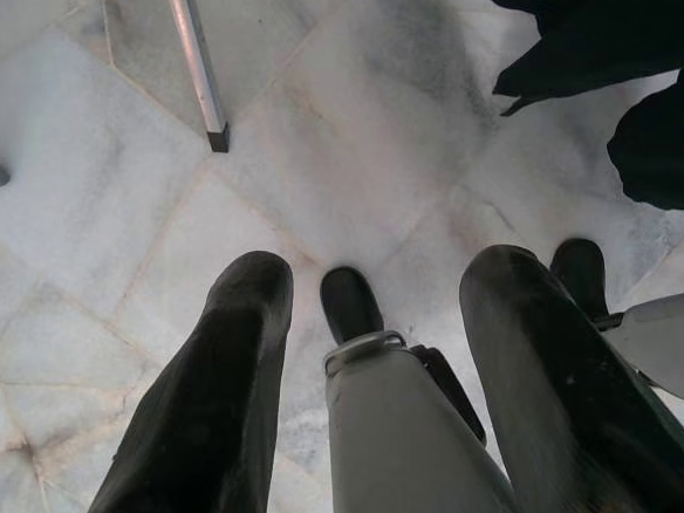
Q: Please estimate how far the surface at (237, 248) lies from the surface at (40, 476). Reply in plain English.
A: From the surface at (237, 248) to the surface at (40, 476) it is 0.425 m.
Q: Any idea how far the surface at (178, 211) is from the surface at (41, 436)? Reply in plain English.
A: distance from the surface at (178, 211) to the surface at (41, 436) is roughly 0.368 m
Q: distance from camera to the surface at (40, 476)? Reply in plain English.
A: From where the picture was taken, the surface at (40, 476) is about 0.651 m away.
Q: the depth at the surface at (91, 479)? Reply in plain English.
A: From the viewpoint of this photo, the surface at (91, 479) is 0.651 m away.
